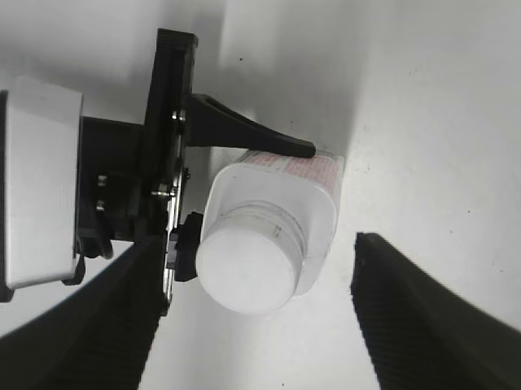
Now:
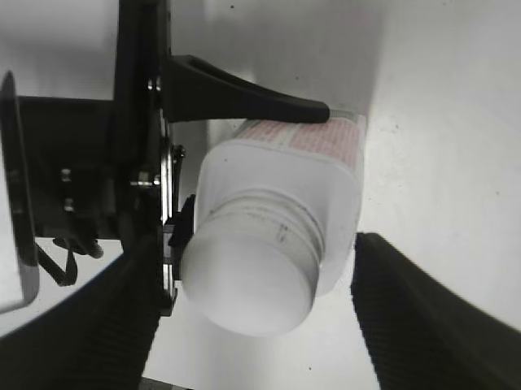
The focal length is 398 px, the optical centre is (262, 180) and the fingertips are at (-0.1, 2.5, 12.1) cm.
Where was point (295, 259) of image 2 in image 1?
[286, 252]
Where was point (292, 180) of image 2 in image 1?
[285, 196]
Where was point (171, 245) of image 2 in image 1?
[176, 249]
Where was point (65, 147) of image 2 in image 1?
[102, 158]
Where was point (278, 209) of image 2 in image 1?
[274, 215]
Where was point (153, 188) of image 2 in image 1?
[167, 199]
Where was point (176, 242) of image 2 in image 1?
[181, 246]
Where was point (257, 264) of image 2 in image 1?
[257, 253]
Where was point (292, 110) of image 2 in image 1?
[287, 145]
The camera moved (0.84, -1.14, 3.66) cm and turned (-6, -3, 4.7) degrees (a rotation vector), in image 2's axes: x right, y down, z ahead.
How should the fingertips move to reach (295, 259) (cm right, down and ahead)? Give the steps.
In image 1: (286, 252)
Lens distortion: small
With the camera's turn undone = (286, 252) rotated by (6, 3, -4.7) degrees = (311, 207)
Disparity in y = 207 - 259 = -52 px
Pixels from centre = 207 - 180 = 27 px
Depth = (focal length · move down - pixels from centre · move ahead) / disparity = (398 · (-1.14) - 27 · 3.66) / (-52) = (-453.72 - 98.82) / (-52) = -552.54 / (-52) = 10.6 cm
Right of the camera = (x - centre x) · depth / focal length = (295 - 262) · 10.6 / 398 = 0.9 cm
Down from the camera = (y - centre y) · depth / focal length = (259 - 180) · 10.6 / 398 = 2.1 cm
From the fingertips = (right, down, depth) - fingertips = (0.9, 2.1, 10.6) - (-0.1, 2.5, 12.1) = (1.0, -0.4, -1.5) cm
If I closed now, would that point be between the fingertips? maybe
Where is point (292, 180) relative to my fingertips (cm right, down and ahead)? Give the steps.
In image 1: (285, 196)
Lens distortion: small
With the camera's turn undone = (285, 196) rotated by (6, 3, -4.7) degrees = (306, 151)
Disparity in y = 151 - 180 = -29 px
Pixels from centre = 151 - 180 = -29 px
Depth = (focal length · move down - pixels from centre · move ahead) / disparity = (398 · (-1.14) - (-29) · 3.66) / (-29) = (-453.72 - (-106.14)) / (-29) = -347.58 / (-29) = 12.0 cm
Right of the camera = (x - centre x) · depth / focal length = (292 - 262) · 12.0 / 398 = 0.9 cm
Down from the camera = (y - centre y) · depth / focal length = (180 - 180) · 12.0 / 398 = 0.0 cm
From the fingertips = (right, down, depth) - fingertips = (0.9, 0.0, 12.0) - (-0.1, 2.5, 12.1) = (1.0, -2.5, -0.1) cm
If I closed now, would that point be between the fingertips? no
